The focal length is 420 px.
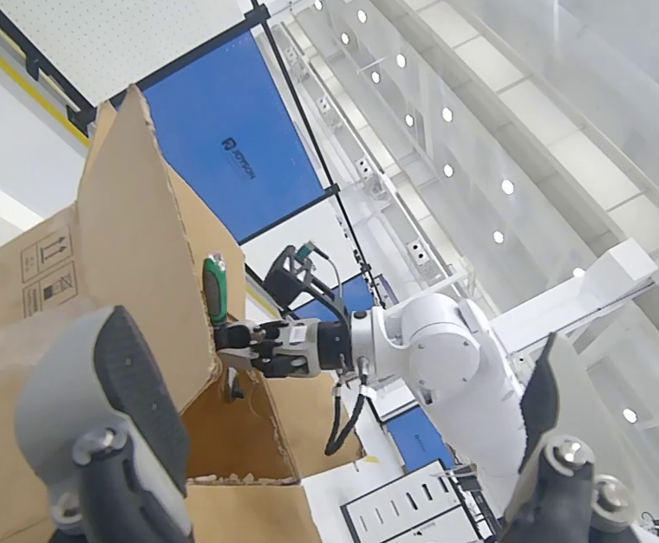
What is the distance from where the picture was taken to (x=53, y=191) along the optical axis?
1.806 metres

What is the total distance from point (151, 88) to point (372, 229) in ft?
17.852

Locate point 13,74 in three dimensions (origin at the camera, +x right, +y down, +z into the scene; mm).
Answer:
(-1445, -903, 1947)

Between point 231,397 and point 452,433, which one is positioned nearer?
point 452,433

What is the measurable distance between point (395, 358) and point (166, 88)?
244.0cm

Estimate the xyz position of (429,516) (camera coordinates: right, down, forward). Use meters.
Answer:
(0.726, 1.775, 2.782)

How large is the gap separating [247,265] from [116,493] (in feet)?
12.251

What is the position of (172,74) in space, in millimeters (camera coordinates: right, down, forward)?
(-844, -1058, 2339)

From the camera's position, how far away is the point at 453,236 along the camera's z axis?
7.537 meters

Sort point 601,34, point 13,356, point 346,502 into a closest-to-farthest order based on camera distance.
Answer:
point 13,356
point 346,502
point 601,34

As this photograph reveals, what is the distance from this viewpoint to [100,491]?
0.226 feet

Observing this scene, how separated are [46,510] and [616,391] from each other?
26.470ft

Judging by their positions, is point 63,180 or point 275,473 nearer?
point 275,473

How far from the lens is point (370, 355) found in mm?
432

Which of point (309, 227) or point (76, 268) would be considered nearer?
point (76, 268)

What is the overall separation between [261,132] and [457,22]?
18.651 feet

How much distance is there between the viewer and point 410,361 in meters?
0.416

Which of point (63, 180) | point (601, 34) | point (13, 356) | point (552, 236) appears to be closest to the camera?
point (13, 356)

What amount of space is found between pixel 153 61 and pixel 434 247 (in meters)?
5.933

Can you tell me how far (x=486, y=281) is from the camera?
23.375 ft

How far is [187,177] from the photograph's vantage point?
112.43 inches

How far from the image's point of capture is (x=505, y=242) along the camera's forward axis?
23.771ft

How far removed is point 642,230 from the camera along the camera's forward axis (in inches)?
215.08
